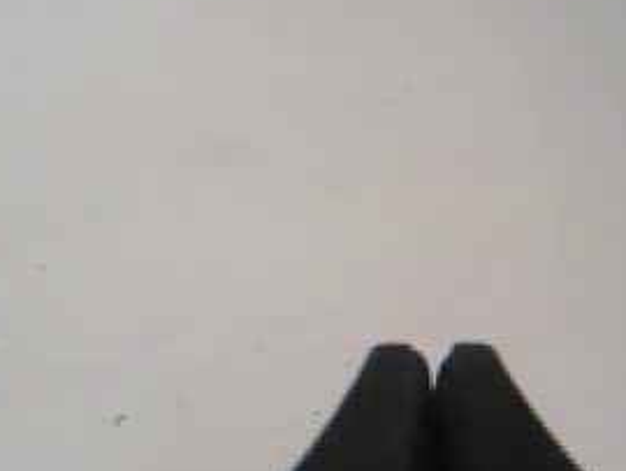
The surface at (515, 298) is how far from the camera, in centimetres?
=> 38.9 cm, roughly.
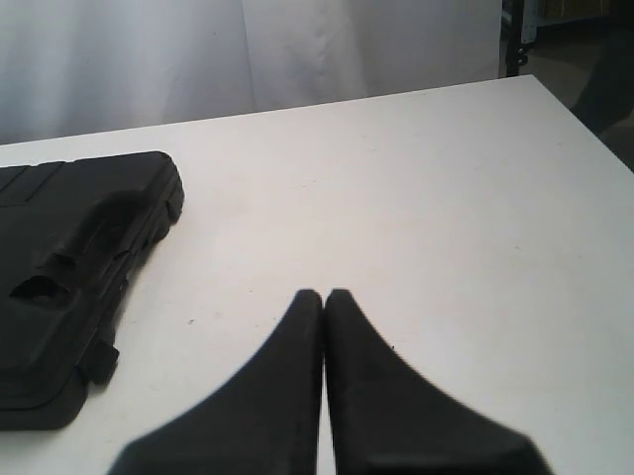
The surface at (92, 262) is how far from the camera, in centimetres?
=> 39.2 cm, roughly.
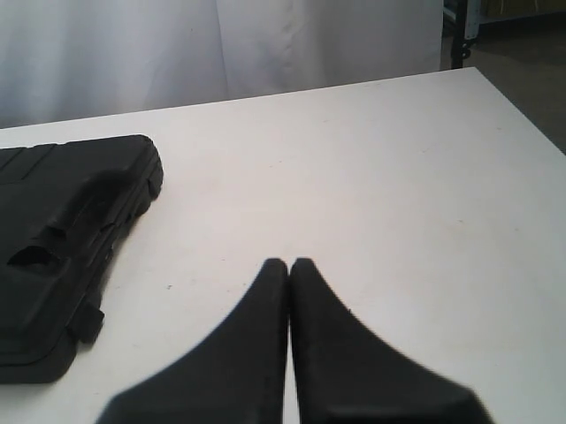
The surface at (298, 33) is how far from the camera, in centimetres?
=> 74.3 cm, roughly.
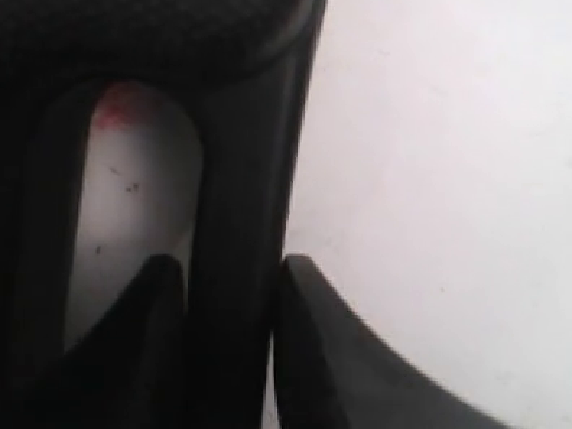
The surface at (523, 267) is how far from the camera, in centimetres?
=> 14.3 cm, roughly.
